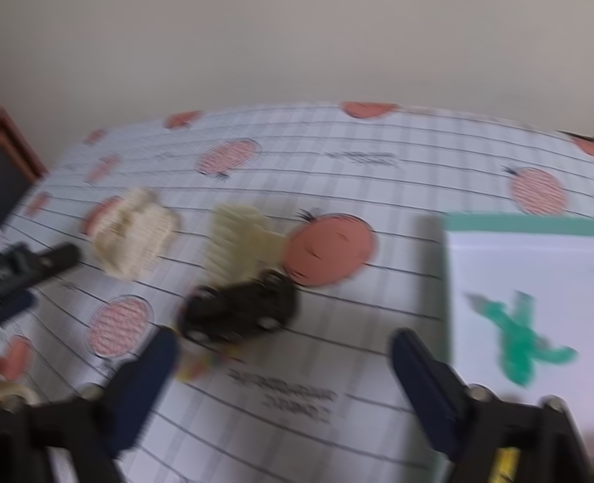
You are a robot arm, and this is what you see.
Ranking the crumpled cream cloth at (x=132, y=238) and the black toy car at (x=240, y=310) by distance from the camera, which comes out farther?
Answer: It would be the crumpled cream cloth.
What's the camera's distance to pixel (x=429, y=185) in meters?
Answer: 0.237 m or so.
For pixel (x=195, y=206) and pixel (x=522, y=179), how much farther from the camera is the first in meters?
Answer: About 0.071 m.
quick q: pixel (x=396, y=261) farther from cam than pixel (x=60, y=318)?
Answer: No
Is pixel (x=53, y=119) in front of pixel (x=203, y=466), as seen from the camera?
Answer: No
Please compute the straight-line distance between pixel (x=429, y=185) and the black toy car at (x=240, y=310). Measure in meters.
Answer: They're about 0.182 m apart.
